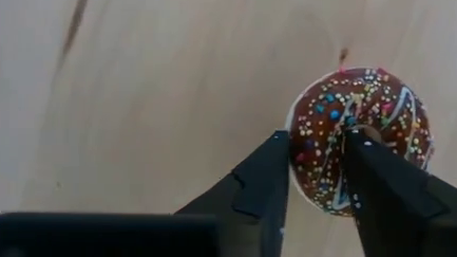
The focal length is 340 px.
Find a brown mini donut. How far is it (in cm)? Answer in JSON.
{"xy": [359, 97], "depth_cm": 9.8}
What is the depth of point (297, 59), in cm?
12.7
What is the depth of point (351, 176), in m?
0.074
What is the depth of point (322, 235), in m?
0.134
